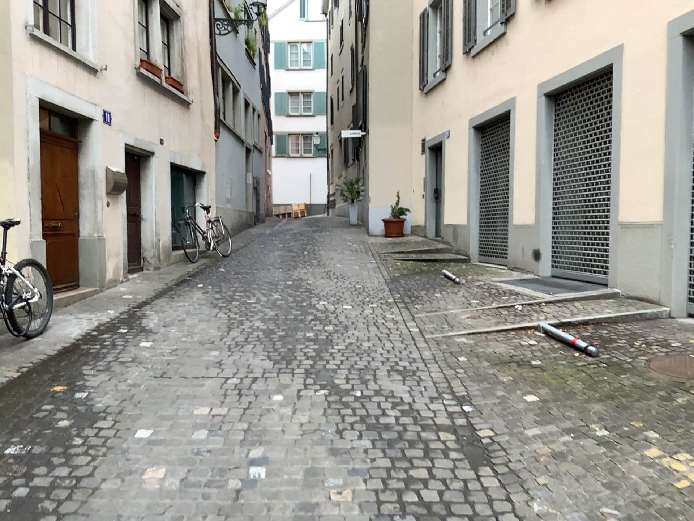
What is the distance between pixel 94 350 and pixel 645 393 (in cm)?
402

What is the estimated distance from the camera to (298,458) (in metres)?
2.92

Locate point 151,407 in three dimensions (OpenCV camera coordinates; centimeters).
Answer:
(-115, 88, 351)

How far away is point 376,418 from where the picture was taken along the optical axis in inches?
135

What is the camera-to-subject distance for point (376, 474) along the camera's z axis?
278 cm

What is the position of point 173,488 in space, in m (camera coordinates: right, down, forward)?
(-0.76, 1.02, 2.61)

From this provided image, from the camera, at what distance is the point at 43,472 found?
273 cm

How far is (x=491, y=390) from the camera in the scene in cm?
381

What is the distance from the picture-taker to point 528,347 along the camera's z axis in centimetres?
467

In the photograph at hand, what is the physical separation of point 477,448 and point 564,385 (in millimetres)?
1070

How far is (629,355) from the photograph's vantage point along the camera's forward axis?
4.23m

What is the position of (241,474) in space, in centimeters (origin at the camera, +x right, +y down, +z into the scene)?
(-47, 101, 275)

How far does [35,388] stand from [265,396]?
1.51 metres

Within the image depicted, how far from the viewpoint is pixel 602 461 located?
9.21 ft

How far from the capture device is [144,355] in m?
4.56

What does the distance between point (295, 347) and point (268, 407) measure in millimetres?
1277
